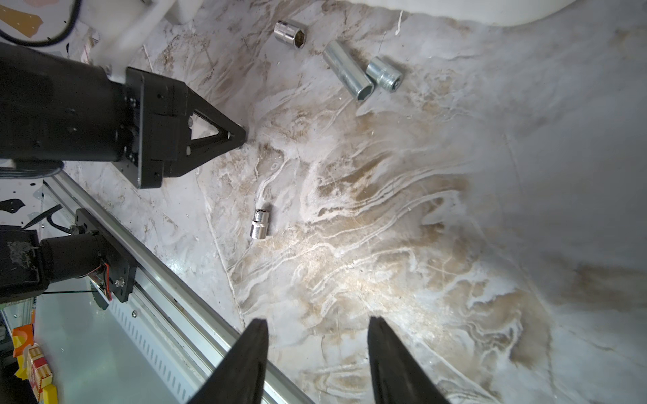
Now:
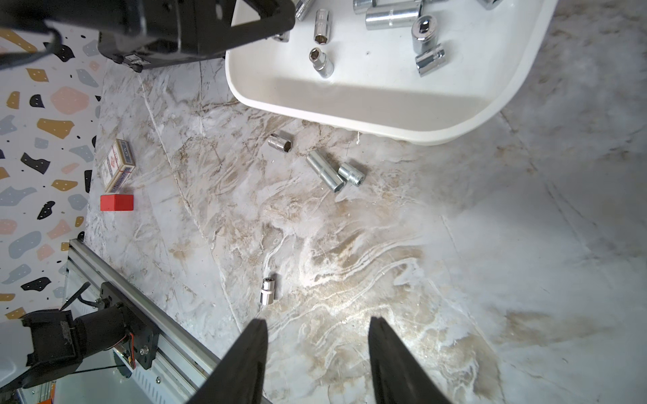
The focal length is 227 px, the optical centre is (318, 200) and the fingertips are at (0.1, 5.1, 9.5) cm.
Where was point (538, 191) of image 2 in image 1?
out of view
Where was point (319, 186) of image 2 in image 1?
[337, 95]
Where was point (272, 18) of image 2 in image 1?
out of view
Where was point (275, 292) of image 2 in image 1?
[269, 227]
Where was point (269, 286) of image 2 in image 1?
[262, 218]
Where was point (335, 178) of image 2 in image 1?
[360, 80]
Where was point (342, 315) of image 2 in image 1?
[349, 258]
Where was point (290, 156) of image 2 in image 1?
[301, 56]
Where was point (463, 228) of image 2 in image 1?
[535, 151]
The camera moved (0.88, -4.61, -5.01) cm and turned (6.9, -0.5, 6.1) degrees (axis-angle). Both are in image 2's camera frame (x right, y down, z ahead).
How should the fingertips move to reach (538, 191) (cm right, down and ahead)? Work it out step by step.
Match in image 1: out of view, so can't triangulate
Depth by eye: about 16.8 cm
Right of the camera = (x - centre x) * depth / focal length = (538 - 318) * 16.8 / 227 = 16.3 cm
Down from the camera = (y - centre y) * depth / focal length = (191 - 200) * 16.8 / 227 = -0.7 cm
From the fingertips = (right, down, depth) - fingertips = (16.3, -0.7, 16.8) - (0.1, 5.1, 9.5) = (16.2, -5.8, 7.3) cm
Between the fingers? no
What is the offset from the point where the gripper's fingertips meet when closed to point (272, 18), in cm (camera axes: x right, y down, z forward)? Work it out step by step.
Match in image 1: out of view, so can't triangulate
Depth by eye: about 14.5 cm
Right of the camera: about -2.9 cm
Down from the camera: about -10.9 cm
From the fingertips = (right, down, depth) - fingertips = (-2.9, -10.9, 14.5) - (0.1, 5.1, 9.5) = (-3.0, -16.0, 5.0) cm
Between the fingers? no
